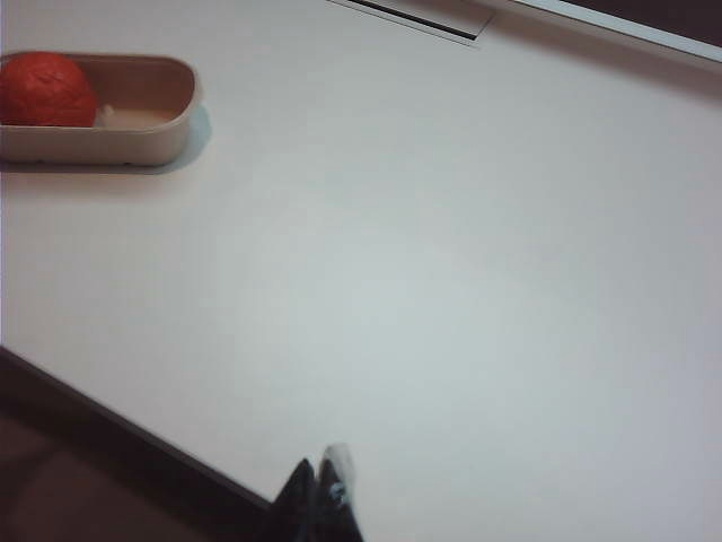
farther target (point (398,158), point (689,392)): point (398,158)
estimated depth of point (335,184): 45.0 cm
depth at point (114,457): 29.8 cm
